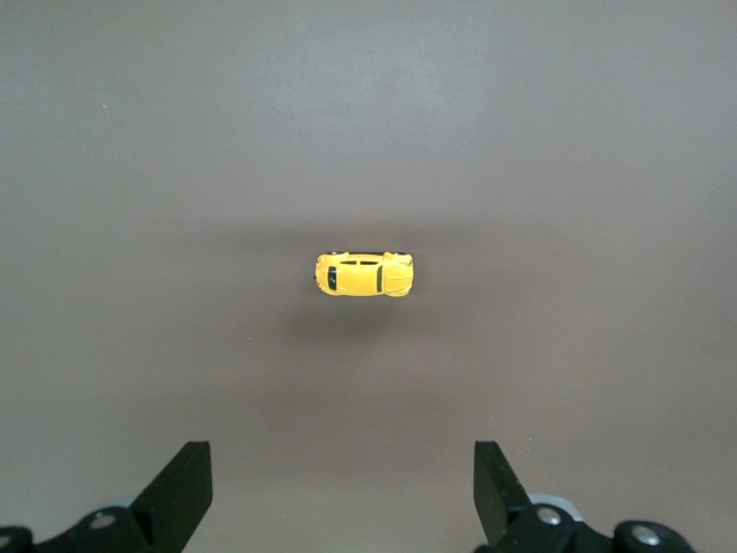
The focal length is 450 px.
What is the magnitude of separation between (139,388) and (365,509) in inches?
12.86

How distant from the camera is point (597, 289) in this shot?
50.7cm

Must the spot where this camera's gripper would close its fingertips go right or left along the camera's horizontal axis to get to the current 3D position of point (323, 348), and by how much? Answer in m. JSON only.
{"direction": "left", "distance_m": 0.047}

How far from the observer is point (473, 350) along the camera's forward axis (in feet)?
1.728

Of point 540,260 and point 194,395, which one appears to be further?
point 194,395

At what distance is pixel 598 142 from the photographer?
0.462m

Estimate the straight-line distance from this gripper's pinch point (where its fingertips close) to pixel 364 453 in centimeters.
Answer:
42.9

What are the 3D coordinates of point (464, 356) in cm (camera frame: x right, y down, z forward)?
(11.0, 8.9, 52.9)

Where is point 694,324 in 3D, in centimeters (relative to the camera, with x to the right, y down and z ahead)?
(38.0, 5.0, 52.1)

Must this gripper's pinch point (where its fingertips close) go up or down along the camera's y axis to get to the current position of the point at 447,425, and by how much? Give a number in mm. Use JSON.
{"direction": "down", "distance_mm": 117}

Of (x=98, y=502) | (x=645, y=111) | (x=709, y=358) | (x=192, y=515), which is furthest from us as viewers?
(x=98, y=502)

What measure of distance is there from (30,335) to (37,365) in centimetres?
3.8

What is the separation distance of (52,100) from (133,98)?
80mm

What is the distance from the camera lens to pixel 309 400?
0.542m

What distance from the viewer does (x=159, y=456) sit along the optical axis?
22.10 inches

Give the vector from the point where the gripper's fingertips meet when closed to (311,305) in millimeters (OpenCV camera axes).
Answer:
(-59, -35, 345)

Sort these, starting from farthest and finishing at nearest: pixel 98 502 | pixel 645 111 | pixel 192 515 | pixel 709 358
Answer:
pixel 98 502, pixel 709 358, pixel 645 111, pixel 192 515

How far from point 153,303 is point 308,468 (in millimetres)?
278

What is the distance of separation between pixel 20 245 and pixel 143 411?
0.762ft

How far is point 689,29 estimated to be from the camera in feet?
1.417

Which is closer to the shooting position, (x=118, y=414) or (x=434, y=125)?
(x=434, y=125)

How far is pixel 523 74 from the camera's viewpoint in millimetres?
442

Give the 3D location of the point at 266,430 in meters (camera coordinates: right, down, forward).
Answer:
(-0.131, 0.185, 0.553)

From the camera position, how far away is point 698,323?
521mm

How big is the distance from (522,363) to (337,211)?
11.09 inches

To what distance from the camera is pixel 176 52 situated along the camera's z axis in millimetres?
432
